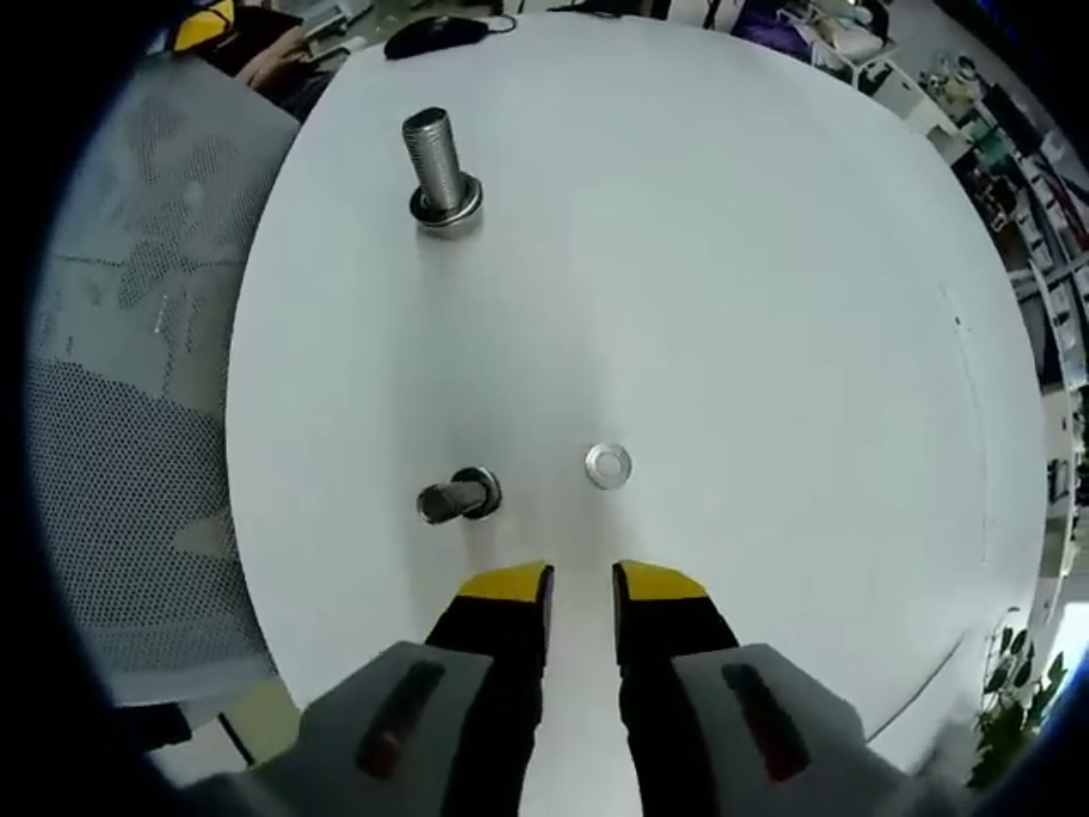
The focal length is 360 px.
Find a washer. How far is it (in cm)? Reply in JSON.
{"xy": [608, 465], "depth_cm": 14.5}
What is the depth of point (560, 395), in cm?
14.8
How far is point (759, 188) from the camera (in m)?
0.184
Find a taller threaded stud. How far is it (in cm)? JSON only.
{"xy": [439, 167], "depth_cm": 11.9}
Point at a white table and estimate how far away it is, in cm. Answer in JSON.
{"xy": [766, 256], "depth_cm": 17.2}
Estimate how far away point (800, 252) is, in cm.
17.6
